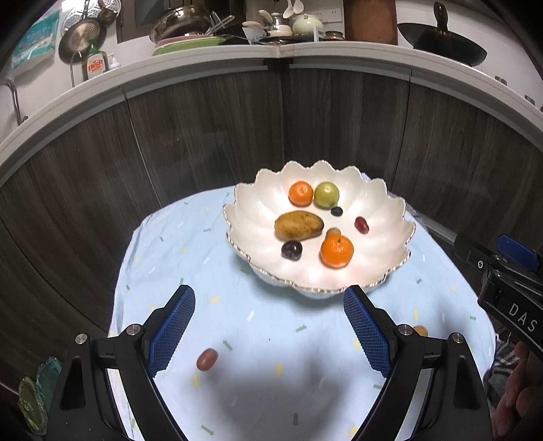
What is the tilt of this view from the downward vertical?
Approximately 49°.

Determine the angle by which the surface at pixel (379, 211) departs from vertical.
Approximately 35°.

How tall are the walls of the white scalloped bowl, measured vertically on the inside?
Approximately 6.2 centimeters.

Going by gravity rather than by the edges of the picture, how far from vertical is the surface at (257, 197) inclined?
Approximately 34°.

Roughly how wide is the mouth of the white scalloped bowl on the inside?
Approximately 27.3 centimeters.

